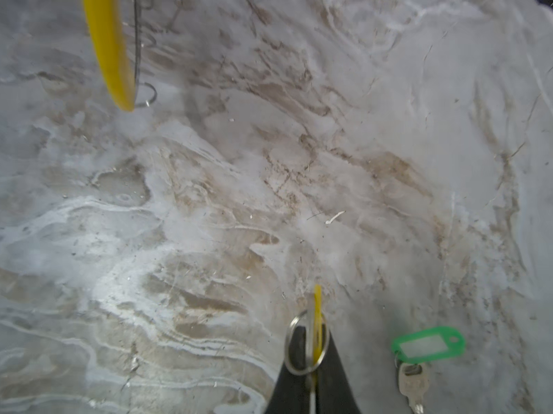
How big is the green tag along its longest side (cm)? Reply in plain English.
It's 4.8 cm long.
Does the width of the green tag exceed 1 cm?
Yes
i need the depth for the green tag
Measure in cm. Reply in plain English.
15.3 cm.
